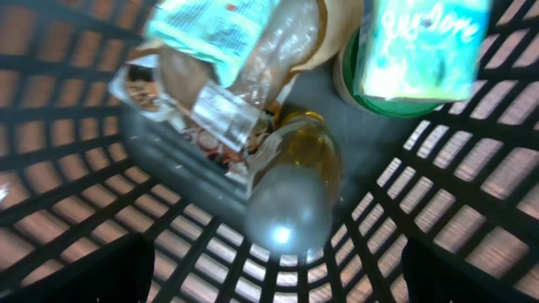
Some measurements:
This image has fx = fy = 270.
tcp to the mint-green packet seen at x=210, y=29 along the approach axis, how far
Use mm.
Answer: 124 mm
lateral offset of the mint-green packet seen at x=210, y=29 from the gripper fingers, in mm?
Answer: left by 38 mm
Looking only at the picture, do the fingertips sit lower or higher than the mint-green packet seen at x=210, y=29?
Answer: lower
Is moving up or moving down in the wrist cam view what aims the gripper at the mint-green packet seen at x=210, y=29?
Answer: up
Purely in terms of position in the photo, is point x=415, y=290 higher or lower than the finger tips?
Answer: lower
